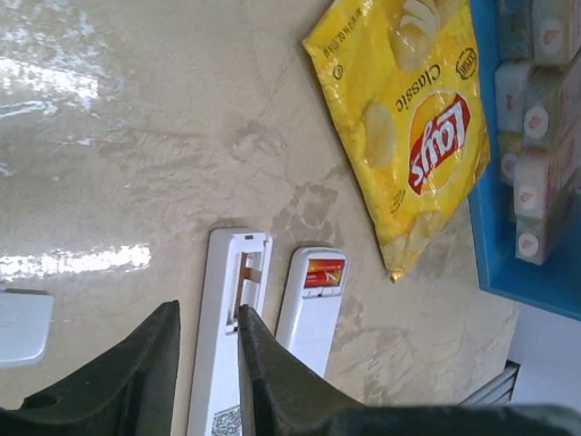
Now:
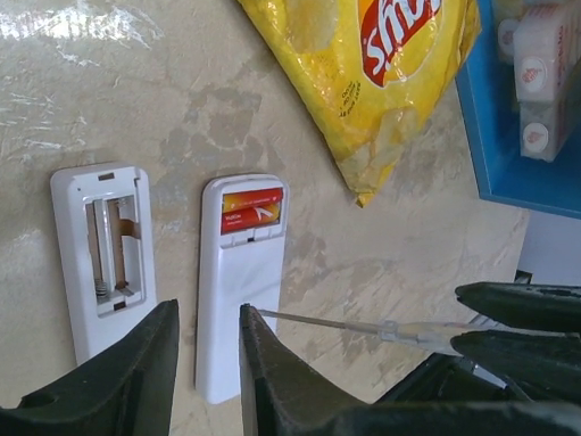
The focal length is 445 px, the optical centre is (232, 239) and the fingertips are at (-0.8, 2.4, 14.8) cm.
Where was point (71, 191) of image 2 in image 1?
[231, 244]
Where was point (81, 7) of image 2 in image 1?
[247, 127]
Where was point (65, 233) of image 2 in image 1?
[215, 272]
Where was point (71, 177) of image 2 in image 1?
[230, 234]
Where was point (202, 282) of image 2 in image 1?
[282, 324]
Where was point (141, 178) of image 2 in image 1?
[268, 241]
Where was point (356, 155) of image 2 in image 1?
[396, 242]
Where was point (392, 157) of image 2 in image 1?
[420, 247]
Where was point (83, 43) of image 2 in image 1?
[245, 149]
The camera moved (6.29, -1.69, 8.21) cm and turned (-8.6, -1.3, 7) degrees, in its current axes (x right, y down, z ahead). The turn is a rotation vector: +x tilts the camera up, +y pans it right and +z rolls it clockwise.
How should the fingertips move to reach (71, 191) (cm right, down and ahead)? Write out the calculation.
Match in image 1: (231, 244)
Lens distortion: small
Without the rotation = (231, 244) rotated by (8.6, 1.3, -7) degrees = (238, 176)
Parallax in x = 238 − 71 = 167 px
Pixels from centre = 238 − 232 = 6 px
Depth = (focal length × move right − pixels from centre × move ahead) / parallax = (445 × 6.29 − 6 × 8.21) / 167 = (2799.05 − 49.26) / 167 = 2749.79 / 167 = 16.5 cm
Right of the camera = (x − centre x) × depth / focal length = (71 − 232) × 16.5 / 445 = -6.0 cm
Down from the camera = (y − centre y) × depth / focal length = (191 − 239) × 16.5 / 445 = -1.8 cm
Offset = (right, down, depth) − fingertips = (-6.0, -1.8, 16.5) − (-0.8, 2.4, 14.8) = (-5.2, -4.2, 1.7) cm
Between the fingers? no
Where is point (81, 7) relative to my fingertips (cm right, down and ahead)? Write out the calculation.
Match in image 1: (247, 127)
Lens distortion: small
Without the rotation = (247, 127) rotated by (8.6, 1.3, -7) degrees = (239, 51)
Parallax in x = 239 − 81 = 158 px
Pixels from centre = 239 − 232 = 7 px
Depth = (focal length × move right − pixels from centre × move ahead) / parallax = (445 × 6.29 − 7 × 8.21) / 158 = (2799.05 − 57.47) / 158 = 2741.58 / 158 = 17.4 cm
Right of the camera ≈ -6.0 cm
Down from the camera ≈ -9.2 cm
Offset = (right, down, depth) − fingertips = (-6.0, -9.2, 17.4) − (-0.8, 2.4, 14.8) = (-5.2, -11.6, 2.6) cm
Between the fingers? no
